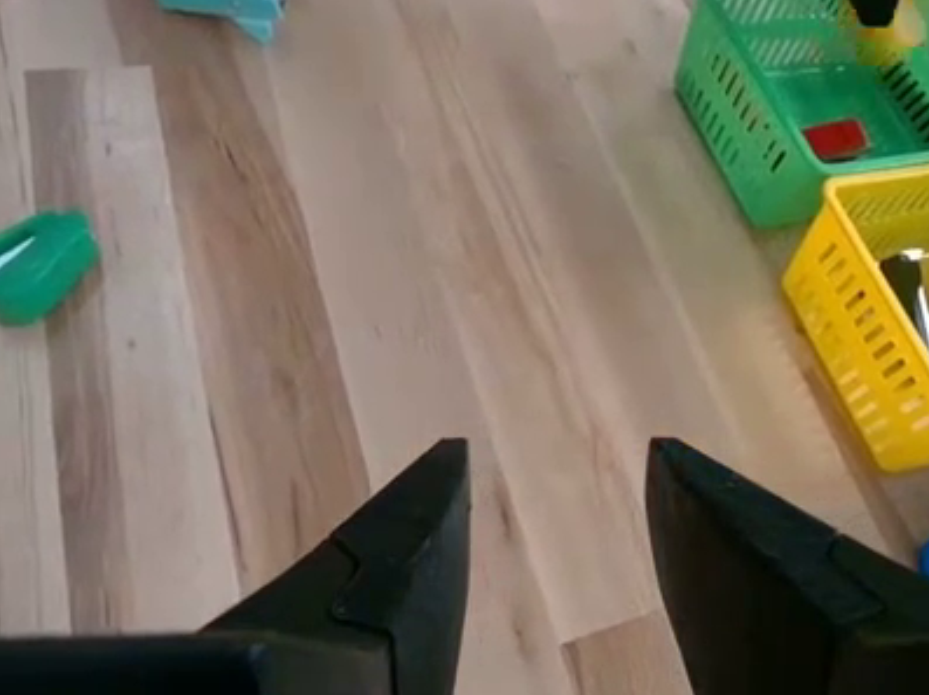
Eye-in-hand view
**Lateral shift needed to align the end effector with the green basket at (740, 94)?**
Right 9 centimeters

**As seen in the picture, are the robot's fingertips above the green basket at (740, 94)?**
No

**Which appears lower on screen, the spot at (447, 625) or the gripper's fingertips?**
The spot at (447, 625)

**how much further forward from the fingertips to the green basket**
Around 23 centimeters

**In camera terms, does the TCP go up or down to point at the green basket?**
Up

